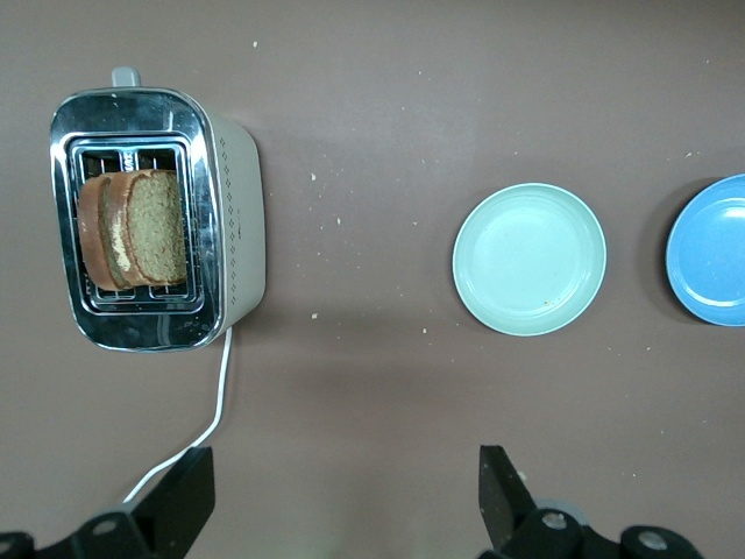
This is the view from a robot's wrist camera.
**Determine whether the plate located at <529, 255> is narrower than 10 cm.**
No.

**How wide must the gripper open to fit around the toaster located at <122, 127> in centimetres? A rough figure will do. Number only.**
21

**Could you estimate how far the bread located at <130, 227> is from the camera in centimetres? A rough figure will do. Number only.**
38

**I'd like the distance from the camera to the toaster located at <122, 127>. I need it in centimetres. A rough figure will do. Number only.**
40

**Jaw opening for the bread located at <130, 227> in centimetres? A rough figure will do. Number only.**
9

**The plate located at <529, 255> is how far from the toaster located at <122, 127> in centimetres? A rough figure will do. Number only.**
48

